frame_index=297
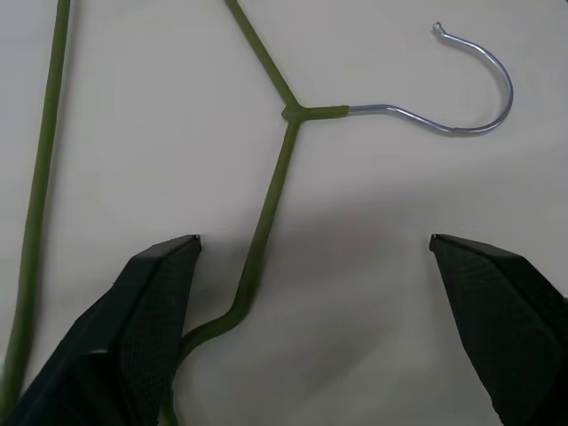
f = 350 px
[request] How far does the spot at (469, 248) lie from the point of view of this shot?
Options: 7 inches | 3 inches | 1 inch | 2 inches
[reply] 3 inches
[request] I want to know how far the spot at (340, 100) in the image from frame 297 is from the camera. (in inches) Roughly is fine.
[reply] 5 inches
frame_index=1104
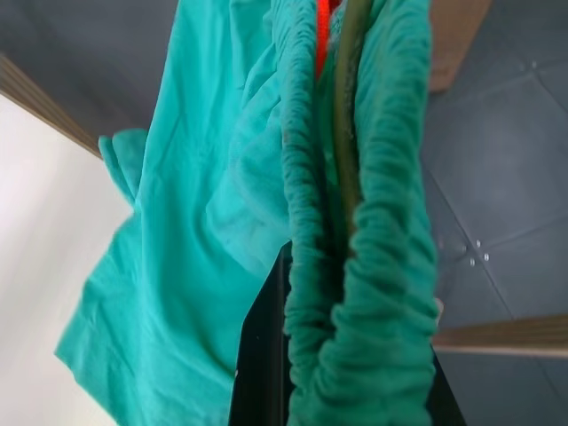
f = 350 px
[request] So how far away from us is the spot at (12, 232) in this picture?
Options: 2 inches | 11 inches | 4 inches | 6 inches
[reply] 11 inches
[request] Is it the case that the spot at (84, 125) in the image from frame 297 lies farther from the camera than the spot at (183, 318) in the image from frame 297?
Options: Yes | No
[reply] Yes
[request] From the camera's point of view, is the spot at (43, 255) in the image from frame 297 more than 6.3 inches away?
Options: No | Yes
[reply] No
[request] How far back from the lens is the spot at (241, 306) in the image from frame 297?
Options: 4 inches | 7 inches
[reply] 4 inches
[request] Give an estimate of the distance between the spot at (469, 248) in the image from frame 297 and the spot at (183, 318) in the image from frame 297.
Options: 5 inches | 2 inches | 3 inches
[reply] 3 inches
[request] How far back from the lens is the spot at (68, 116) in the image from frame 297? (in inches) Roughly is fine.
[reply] 4 inches
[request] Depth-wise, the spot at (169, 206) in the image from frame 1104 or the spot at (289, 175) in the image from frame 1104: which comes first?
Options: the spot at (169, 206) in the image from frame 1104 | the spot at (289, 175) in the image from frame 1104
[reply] the spot at (289, 175) in the image from frame 1104
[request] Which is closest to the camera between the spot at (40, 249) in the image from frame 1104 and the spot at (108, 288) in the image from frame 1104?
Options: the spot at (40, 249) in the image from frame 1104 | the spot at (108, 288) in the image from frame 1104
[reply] the spot at (108, 288) in the image from frame 1104
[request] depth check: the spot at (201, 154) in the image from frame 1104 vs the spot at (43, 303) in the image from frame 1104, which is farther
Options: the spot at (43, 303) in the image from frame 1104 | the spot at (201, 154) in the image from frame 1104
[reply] the spot at (43, 303) in the image from frame 1104
